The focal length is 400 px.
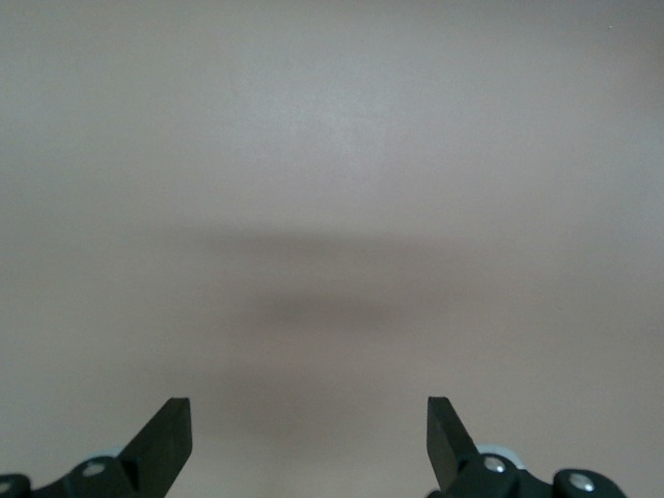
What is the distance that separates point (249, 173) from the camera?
0.491 meters

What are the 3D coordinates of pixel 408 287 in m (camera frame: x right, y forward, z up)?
(0.096, 0.531, -0.045)

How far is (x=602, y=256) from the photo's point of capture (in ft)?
1.715

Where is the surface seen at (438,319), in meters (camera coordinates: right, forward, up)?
(0.139, 0.540, -0.088)

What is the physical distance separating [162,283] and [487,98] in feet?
1.533

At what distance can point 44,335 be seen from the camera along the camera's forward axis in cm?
54.0

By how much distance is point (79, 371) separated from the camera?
55.0 cm

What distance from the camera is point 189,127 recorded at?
1.565 ft

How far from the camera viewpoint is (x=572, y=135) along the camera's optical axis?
48.3cm

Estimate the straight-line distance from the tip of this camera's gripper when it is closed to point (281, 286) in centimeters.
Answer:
37.1

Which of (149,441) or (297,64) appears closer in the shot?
(149,441)

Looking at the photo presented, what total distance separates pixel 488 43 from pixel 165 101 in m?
0.381

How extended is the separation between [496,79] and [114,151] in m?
0.463

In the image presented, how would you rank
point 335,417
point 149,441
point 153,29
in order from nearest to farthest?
point 149,441
point 153,29
point 335,417

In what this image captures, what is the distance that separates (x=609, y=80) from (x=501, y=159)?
0.493ft

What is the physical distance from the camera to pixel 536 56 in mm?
463

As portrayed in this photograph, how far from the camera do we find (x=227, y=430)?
565 millimetres

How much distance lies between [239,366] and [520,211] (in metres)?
0.424

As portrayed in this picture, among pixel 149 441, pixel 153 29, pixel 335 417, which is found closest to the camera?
pixel 149 441

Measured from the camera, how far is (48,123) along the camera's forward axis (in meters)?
0.478

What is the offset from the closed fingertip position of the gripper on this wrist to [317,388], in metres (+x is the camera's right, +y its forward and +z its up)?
(-0.014, 0.393, -0.125)

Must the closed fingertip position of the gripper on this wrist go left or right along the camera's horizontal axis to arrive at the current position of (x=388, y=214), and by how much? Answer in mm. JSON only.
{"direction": "right", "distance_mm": 77}

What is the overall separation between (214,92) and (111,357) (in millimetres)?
377

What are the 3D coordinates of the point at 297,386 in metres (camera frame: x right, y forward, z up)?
(-0.053, 0.557, -0.184)

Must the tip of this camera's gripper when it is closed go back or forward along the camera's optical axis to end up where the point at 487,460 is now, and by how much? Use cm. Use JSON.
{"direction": "back", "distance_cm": 5.8}

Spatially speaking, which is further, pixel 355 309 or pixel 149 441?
pixel 355 309
